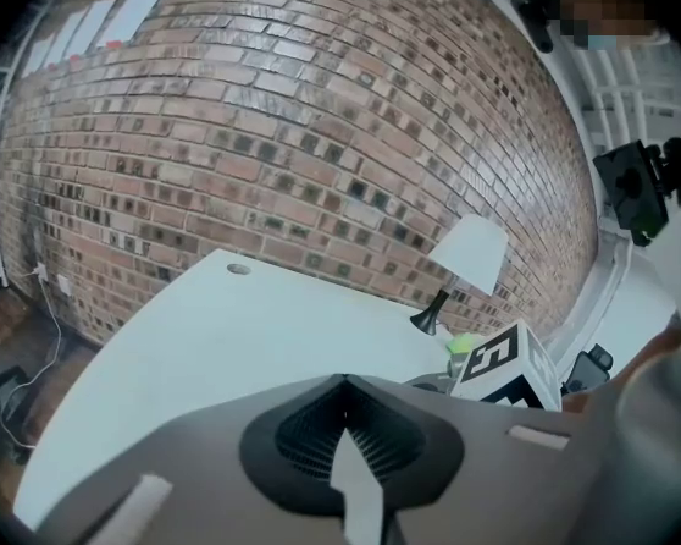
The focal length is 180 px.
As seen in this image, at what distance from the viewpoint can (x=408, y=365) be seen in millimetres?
333

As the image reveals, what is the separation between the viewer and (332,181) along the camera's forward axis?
472 mm

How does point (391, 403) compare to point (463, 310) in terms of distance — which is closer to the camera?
point (391, 403)

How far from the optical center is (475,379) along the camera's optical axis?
108 mm

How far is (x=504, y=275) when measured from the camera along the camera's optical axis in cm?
76.6

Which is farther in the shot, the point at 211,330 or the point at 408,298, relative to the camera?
the point at 408,298

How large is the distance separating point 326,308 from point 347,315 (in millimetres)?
52

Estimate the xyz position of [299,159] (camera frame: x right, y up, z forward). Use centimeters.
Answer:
(-10.5, 29.3, 43.3)

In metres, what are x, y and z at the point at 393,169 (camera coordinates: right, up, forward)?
(0.152, 0.299, 0.488)

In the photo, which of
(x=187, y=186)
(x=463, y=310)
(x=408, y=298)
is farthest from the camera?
(x=463, y=310)

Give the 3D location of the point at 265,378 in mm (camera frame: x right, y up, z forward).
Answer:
(-92, -128, 196)

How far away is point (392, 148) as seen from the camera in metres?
0.464

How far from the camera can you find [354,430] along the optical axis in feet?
0.281

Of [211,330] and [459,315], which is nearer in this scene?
[211,330]

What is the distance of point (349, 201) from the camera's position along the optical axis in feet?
1.644

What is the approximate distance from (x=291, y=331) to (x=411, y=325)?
38.4 cm

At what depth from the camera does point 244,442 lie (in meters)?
0.039

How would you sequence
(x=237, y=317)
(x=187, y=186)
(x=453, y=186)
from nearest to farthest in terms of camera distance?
1. (x=237, y=317)
2. (x=187, y=186)
3. (x=453, y=186)

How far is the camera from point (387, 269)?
61.1 centimetres

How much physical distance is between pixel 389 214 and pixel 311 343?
0.433 m

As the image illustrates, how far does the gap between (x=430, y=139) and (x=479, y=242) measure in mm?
345

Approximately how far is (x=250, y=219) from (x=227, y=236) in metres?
0.083

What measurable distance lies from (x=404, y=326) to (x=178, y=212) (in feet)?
2.339
